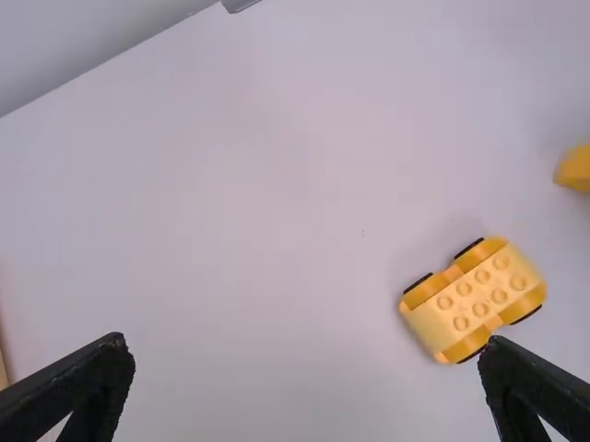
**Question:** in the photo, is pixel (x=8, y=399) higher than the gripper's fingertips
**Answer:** no

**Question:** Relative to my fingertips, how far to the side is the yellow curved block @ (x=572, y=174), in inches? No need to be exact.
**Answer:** 8 inches right

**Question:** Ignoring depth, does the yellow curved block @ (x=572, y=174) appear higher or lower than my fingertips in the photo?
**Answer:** higher

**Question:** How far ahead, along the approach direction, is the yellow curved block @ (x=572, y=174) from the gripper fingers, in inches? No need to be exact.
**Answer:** 8 inches

